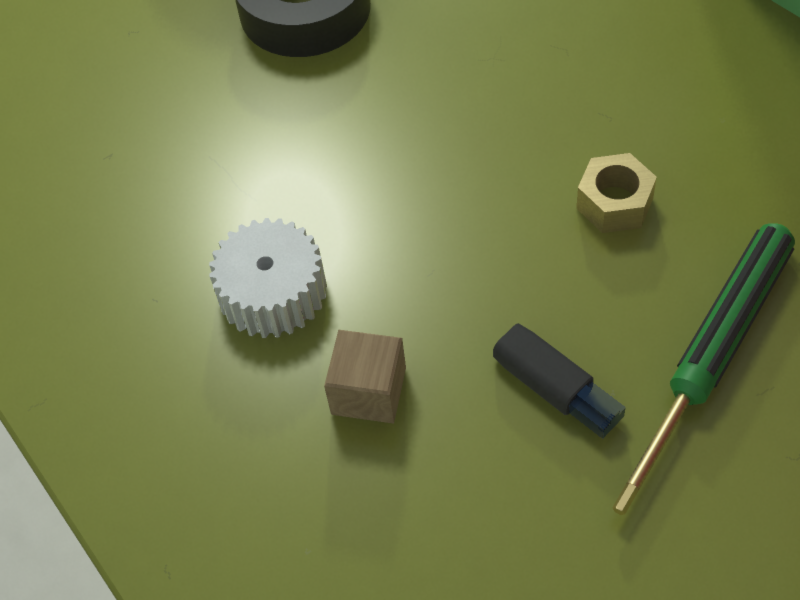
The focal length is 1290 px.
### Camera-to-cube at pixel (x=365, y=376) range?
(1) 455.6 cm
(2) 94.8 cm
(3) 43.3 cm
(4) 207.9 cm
(3) 43.3 cm

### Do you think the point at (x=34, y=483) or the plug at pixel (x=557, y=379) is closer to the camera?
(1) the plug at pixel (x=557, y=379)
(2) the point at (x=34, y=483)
(1) the plug at pixel (x=557, y=379)

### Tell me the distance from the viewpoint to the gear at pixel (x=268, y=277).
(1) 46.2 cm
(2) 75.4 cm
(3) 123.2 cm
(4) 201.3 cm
(1) 46.2 cm

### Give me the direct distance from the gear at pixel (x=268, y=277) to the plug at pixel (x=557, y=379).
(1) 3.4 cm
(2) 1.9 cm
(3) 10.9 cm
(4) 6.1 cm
(3) 10.9 cm

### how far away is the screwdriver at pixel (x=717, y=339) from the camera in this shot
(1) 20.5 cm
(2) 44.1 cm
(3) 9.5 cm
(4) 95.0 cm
(2) 44.1 cm

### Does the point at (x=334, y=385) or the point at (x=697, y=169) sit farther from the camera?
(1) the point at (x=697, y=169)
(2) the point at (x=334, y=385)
(1) the point at (x=697, y=169)

